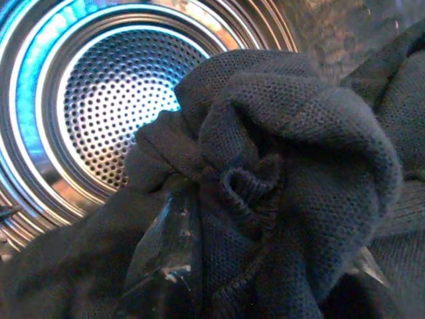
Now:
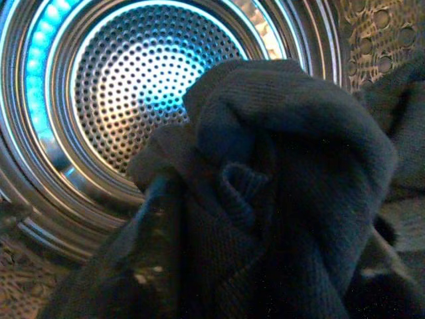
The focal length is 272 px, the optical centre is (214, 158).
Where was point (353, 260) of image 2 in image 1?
on the gripper
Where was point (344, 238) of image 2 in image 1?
on the gripper
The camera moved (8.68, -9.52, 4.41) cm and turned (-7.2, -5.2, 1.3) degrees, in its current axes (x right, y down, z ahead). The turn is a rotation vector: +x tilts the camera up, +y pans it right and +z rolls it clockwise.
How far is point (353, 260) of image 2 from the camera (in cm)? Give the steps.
Same point in image 1: it moves with the camera, so can't triangulate
Depth by eye ≈ 5.5 cm
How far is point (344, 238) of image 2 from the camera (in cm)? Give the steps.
Same point in image 1: it moves with the camera, so can't triangulate
Depth by eye ≈ 5.4 cm
